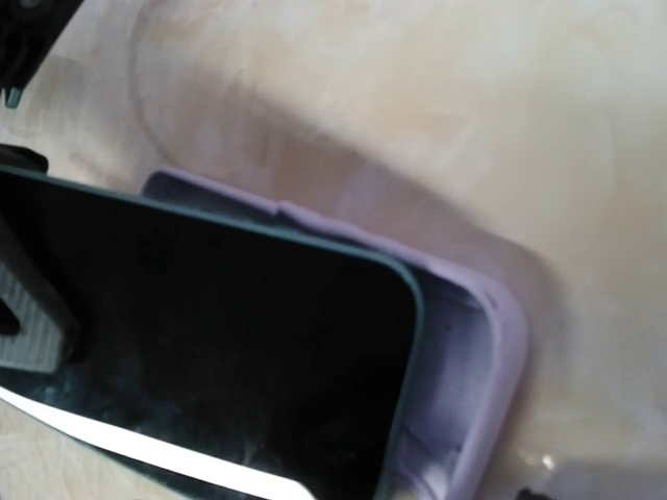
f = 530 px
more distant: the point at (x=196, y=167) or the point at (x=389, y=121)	The point at (x=196, y=167).
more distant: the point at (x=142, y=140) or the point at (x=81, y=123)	The point at (x=81, y=123).
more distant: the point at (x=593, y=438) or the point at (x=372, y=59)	The point at (x=372, y=59).
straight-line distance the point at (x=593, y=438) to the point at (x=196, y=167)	155 millimetres.
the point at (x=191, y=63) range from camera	202 millimetres.
